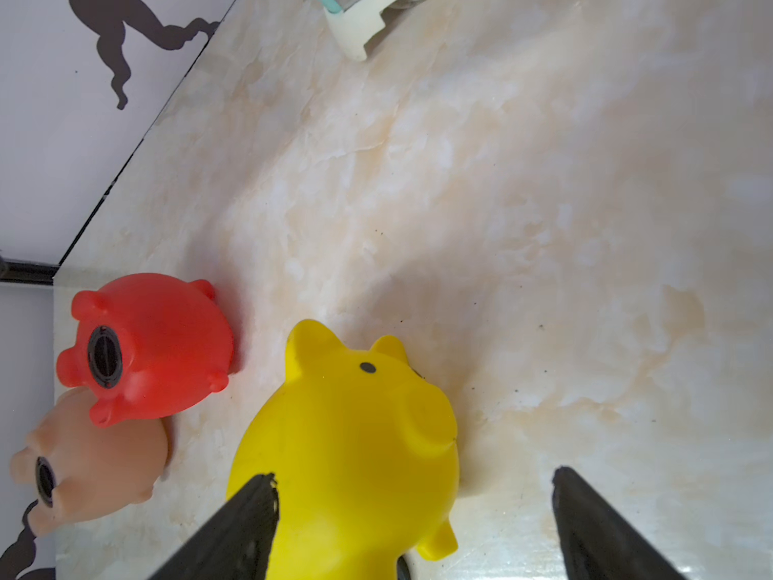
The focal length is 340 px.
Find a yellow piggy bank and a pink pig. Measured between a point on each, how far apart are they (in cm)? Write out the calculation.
Yellow piggy bank: pixel (351, 434), depth ≈ 13.6 cm
Pink pig: pixel (92, 468), depth ≈ 30.7 cm
Gap across the image ≈ 27.8 cm
Depth gap = 30.7 - 13.6 = 17.1 cm
Straight-line distance = √(gap across the image² + depth gap²) = √(27.8² + 17.1²) = 32.6 cm
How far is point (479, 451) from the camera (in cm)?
19.6
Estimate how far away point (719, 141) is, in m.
0.15
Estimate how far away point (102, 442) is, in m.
0.32
